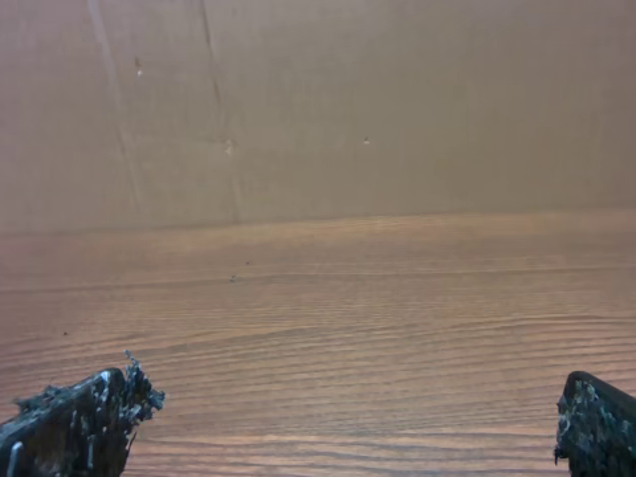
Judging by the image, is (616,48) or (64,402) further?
(616,48)

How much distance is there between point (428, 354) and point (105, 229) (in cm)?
54.1

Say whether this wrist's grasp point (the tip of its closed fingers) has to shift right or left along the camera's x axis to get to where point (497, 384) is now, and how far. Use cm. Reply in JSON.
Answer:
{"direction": "right", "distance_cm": 13.1}

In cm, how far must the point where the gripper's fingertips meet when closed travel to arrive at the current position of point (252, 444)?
24.1

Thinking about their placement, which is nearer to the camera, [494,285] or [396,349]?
[396,349]

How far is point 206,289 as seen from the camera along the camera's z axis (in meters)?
0.494

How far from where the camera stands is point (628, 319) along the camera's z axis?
369mm

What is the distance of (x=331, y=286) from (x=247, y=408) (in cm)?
17.4

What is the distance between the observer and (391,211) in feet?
2.062

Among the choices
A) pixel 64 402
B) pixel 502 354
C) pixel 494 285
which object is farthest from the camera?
pixel 494 285

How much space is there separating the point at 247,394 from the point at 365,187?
35.8 centimetres

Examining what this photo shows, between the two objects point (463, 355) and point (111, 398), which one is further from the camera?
point (463, 355)

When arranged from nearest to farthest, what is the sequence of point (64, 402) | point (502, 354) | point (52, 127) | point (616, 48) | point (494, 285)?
point (64, 402) → point (502, 354) → point (494, 285) → point (616, 48) → point (52, 127)

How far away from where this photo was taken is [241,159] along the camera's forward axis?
61.7 cm

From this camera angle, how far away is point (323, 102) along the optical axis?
0.572 meters

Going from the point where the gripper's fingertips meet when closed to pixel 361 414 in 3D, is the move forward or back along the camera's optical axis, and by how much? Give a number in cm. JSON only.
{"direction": "forward", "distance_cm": 22.0}

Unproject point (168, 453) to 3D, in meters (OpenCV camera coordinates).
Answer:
(-0.102, 0.148, 0.304)

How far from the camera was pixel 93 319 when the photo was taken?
0.463 meters

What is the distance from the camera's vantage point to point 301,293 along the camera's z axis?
0.465 meters

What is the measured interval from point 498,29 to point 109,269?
0.571 metres

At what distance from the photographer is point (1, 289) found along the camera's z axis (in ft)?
1.787

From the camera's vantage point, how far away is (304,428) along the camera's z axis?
12.16 inches

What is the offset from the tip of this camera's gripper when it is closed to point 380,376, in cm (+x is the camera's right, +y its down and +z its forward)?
(4.4, 7.7, 25.0)

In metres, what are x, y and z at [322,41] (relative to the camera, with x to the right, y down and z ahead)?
(0.007, -0.248, 0.540)

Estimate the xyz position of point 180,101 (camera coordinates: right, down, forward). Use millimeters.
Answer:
(-182, -184, 591)

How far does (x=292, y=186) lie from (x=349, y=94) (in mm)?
151

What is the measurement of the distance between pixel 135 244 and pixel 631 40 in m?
0.702
